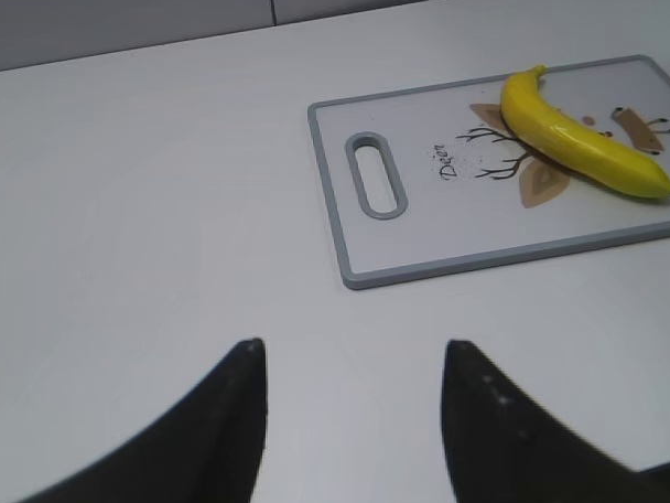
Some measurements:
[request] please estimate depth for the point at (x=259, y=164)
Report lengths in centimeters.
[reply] That's 49.7 cm.
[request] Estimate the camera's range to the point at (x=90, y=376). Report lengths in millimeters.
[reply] 376 mm from the camera.
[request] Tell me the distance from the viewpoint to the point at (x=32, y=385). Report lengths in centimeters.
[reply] I'd say 37.4 cm.
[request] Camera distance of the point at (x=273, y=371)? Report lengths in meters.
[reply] About 0.370 m from the camera.
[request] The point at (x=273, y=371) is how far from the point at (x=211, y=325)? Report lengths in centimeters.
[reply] Straight line: 6.1 cm.
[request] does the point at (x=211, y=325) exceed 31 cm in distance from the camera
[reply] Yes.
